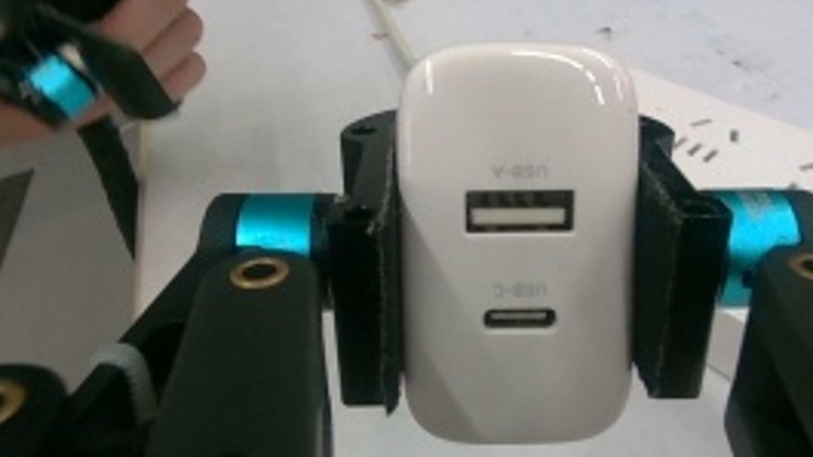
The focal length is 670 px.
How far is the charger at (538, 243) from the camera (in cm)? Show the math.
True size ~ 3.1 cm
Endpoints: (406, 243), (630, 243)
Apparent size = 630 - 406 = 224 px
Depth = focal length * true size / apparent size = 670 * 3.1 / 224 = 9.3 cm
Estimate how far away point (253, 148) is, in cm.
34.8
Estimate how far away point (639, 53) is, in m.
0.34
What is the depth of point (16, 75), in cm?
17.0
